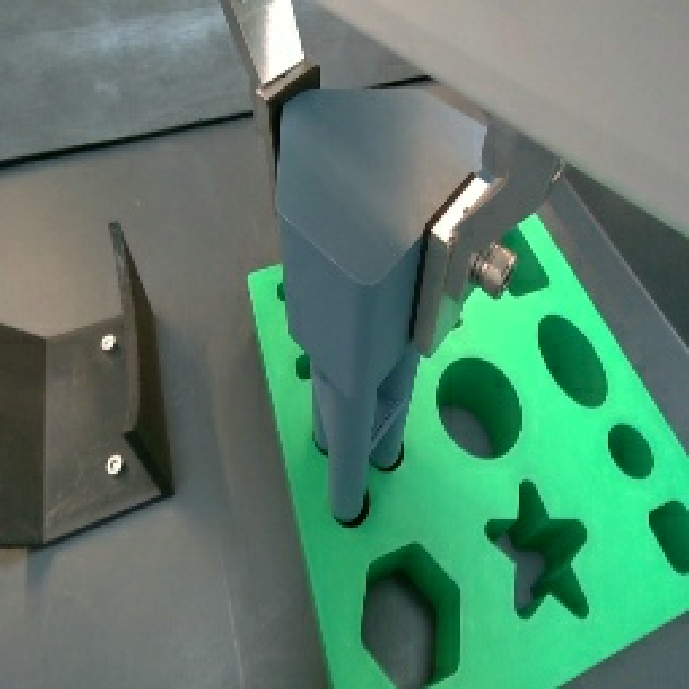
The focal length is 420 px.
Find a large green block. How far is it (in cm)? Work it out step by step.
Location: (582, 469)
Edge pixels: (295, 501), (667, 424)
Apparent span = √((667 - 295)² + (501 - 424)²) = 380 px
Actual span ≈ 22.6 cm
Distance from the camera = focal length × actual span / apparent span = 420 × 22.6 / 380 = 25.0 cm
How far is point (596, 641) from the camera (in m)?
0.20
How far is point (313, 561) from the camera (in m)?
0.21
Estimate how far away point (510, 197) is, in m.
0.10
